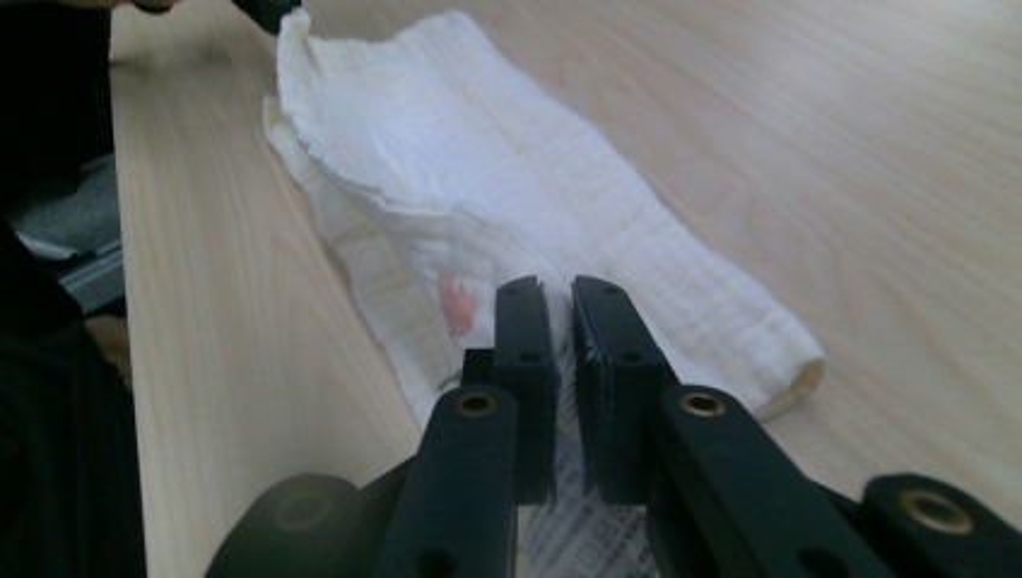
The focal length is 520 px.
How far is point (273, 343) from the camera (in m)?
0.210
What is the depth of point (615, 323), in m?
0.087
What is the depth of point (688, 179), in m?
0.223
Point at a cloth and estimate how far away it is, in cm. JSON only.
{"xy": [504, 191], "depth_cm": 22.0}
